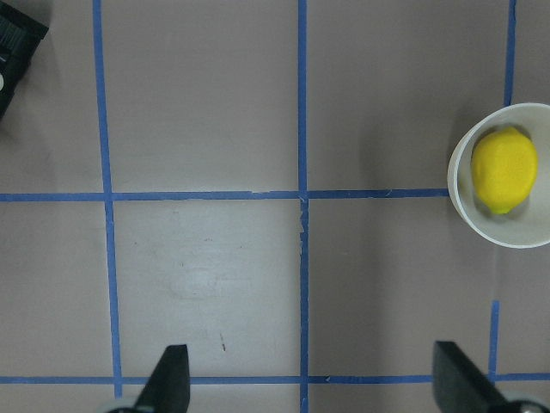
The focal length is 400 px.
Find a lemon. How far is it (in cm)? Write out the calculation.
Location: (504, 161)
Opposite edges: (481, 138), (525, 197)
Size in pixels = √((525 − 481)² + (197 − 138)²) = 74 px
Actual size ≈ 7.9 cm
Distance from the camera = focal length × actual size ÷ size in pixels = 400 × 7.9 ÷ 74 = 42.7 cm
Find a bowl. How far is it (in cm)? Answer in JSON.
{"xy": [522, 228], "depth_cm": 46.8}
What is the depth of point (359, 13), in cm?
45.8
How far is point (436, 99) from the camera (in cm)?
47.0
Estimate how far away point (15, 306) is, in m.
0.50
